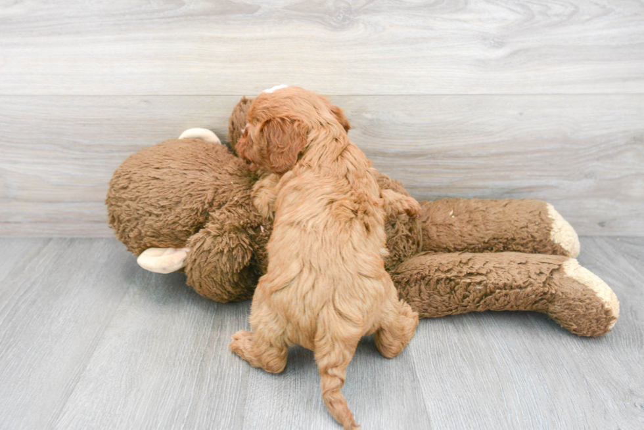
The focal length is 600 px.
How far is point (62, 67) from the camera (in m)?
0.659
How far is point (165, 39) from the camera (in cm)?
64.4
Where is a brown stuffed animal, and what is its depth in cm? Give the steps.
Position in the image: (421, 259)
Edge pixels: (110, 196), (614, 295)
Size in the image = sqrt((614 - 110)^2 + (295 - 196)^2) = 514 px
True size: about 53.0 cm
Distance = focal length * true size / size in the image = 600 * 53.0 / 514 = 61.9 cm
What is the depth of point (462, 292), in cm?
60.9
